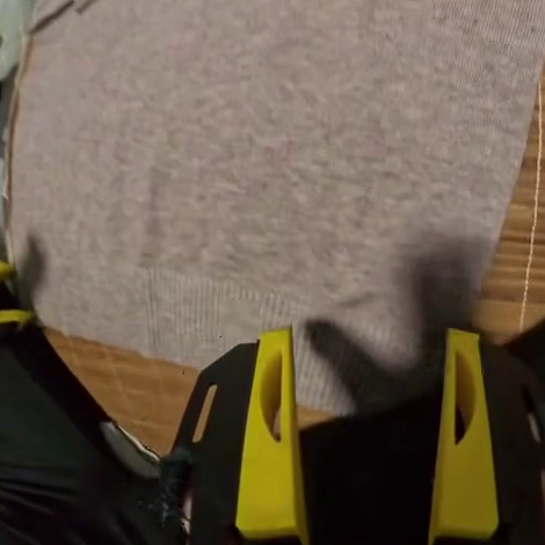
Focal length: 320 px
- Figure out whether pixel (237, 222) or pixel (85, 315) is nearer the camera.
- pixel (237, 222)
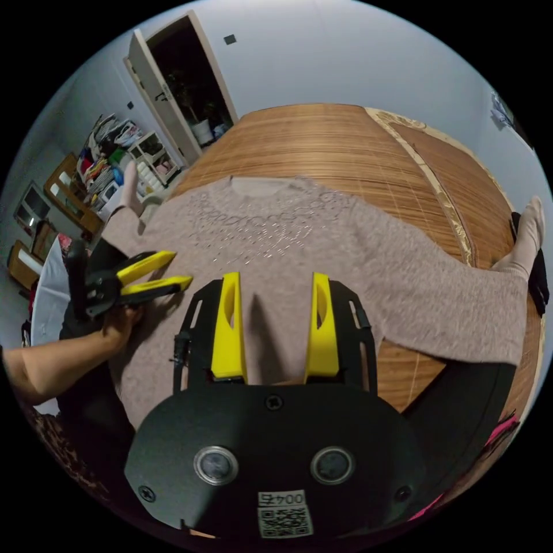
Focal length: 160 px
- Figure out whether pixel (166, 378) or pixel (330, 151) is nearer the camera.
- pixel (166, 378)
